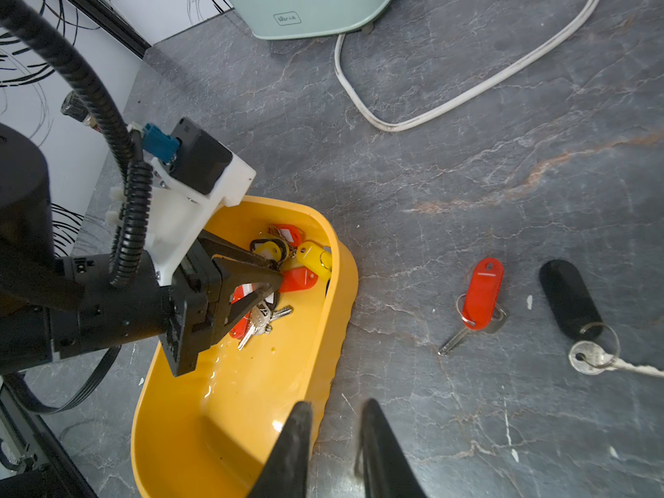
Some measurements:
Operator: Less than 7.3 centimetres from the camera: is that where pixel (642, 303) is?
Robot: No.
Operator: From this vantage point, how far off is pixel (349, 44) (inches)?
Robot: 12.9 inches.
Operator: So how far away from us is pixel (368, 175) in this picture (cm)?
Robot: 27.3 centimetres.
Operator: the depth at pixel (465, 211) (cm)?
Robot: 22.1 centimetres.
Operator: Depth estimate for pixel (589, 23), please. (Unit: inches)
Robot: 8.2 inches.
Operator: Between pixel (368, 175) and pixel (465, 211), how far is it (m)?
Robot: 0.096 metres.
